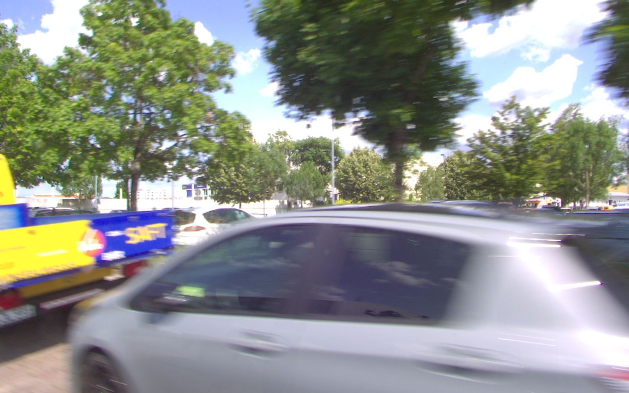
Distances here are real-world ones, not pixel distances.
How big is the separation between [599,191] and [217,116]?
118ft

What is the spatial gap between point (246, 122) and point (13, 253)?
1003cm

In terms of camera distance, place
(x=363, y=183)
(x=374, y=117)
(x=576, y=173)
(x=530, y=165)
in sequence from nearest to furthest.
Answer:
(x=374, y=117) → (x=530, y=165) → (x=576, y=173) → (x=363, y=183)

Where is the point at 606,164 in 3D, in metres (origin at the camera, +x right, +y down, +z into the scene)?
(22.55, -2.36, 33.38)

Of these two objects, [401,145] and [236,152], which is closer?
[401,145]

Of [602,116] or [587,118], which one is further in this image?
[602,116]

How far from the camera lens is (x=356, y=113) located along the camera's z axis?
8.27 metres

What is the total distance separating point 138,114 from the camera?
13.8 meters

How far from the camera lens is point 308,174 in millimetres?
51867

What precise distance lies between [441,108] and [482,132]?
564 inches

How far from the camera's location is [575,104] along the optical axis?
3743 cm

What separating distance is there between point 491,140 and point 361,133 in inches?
610

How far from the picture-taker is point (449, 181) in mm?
55142

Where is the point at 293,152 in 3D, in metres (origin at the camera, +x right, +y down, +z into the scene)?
(-3.00, -6.00, 59.82)

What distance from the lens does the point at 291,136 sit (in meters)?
56.6

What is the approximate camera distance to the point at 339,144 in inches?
2320

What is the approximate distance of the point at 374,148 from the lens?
859 cm

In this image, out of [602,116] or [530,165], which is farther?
[602,116]

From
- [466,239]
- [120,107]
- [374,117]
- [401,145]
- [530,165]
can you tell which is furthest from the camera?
[530,165]

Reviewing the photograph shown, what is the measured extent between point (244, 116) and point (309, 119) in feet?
14.4

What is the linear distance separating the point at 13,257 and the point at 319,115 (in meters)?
6.66

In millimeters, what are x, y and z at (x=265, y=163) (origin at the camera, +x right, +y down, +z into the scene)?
(-3063, -1959, 25849)

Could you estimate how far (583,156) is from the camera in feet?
127
